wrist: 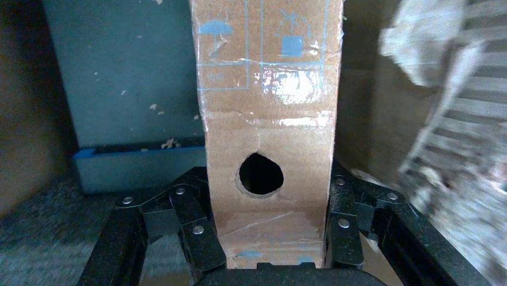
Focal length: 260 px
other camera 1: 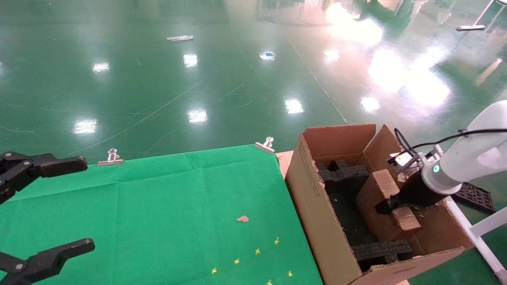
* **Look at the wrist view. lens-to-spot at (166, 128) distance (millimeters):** 332
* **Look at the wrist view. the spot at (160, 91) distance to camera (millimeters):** 319
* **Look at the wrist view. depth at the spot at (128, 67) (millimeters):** 305
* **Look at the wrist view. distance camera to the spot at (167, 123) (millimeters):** 330
